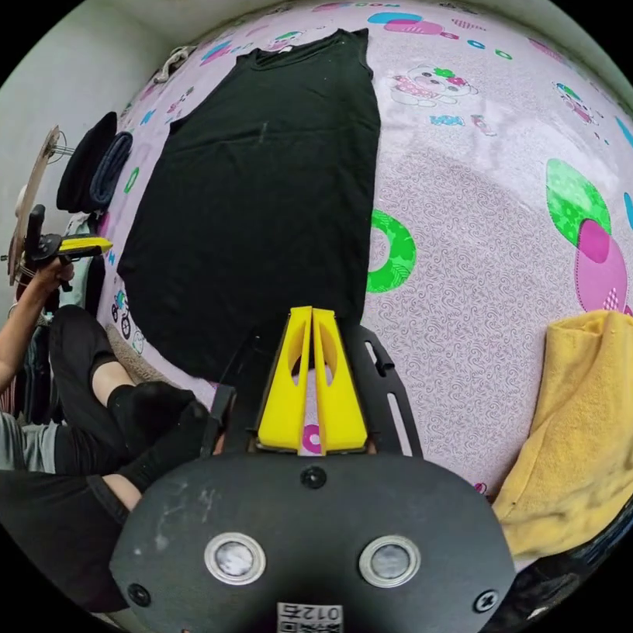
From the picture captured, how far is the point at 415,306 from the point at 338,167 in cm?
30.0

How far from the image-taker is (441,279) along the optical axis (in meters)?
0.33

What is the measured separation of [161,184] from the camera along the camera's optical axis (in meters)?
0.55

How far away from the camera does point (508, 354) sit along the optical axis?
0.947 feet

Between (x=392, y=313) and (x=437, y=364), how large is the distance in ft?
0.38

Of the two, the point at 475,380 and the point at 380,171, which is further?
the point at 380,171

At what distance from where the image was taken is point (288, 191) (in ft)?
1.31

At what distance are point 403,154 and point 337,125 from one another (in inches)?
6.35

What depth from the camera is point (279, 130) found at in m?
0.41

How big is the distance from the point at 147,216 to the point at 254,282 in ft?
1.82

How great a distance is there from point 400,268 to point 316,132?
1.154 feet

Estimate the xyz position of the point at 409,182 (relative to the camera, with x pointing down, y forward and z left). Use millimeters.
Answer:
(-243, 336, -171)

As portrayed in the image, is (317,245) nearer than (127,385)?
Yes

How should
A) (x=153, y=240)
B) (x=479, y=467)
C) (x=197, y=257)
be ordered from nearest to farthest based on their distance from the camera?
(x=479, y=467)
(x=197, y=257)
(x=153, y=240)

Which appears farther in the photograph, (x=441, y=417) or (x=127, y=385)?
(x=127, y=385)

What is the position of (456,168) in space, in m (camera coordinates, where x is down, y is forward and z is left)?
(-0.273, 0.303, -0.264)

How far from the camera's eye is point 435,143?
312mm

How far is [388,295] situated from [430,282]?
76 millimetres

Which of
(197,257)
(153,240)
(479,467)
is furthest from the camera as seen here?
(153,240)

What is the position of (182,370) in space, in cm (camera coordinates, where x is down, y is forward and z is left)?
(14.1, 49.5, 34.4)

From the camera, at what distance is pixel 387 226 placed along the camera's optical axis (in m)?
0.35

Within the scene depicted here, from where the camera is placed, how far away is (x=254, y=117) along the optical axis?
43.7 cm

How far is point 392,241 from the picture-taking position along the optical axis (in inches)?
13.80
